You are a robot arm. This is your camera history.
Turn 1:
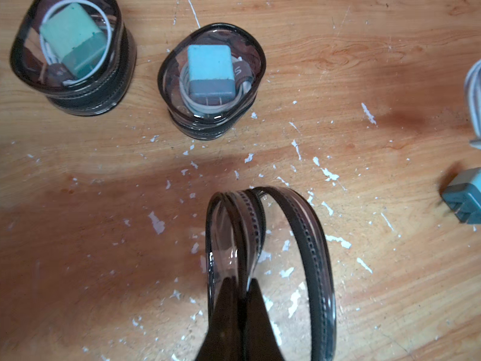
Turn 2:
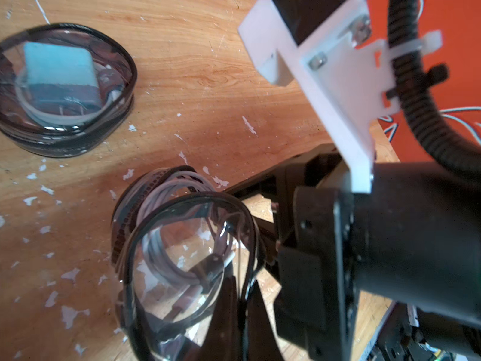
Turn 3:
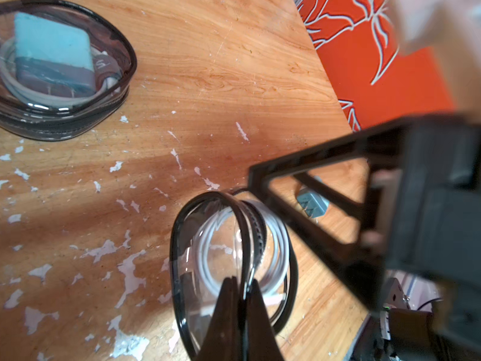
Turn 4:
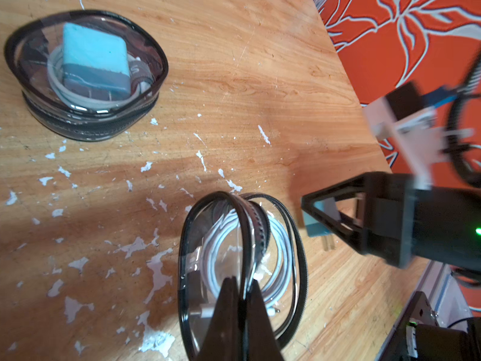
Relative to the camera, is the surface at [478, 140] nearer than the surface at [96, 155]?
no

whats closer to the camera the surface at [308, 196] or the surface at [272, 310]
the surface at [272, 310]

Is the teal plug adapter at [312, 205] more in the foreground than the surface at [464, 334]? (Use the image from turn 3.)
no

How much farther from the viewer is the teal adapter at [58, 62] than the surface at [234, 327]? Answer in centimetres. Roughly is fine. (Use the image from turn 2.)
about 8 cm

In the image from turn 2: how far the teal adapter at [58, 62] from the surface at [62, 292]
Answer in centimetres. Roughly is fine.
about 16 cm

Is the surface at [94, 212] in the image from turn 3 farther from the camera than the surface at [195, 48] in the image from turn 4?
no

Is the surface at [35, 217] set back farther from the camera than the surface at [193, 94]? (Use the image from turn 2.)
no

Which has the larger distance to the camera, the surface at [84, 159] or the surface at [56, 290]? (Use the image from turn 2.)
the surface at [84, 159]

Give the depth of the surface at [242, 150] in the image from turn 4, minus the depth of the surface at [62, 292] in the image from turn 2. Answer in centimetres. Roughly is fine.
10 cm

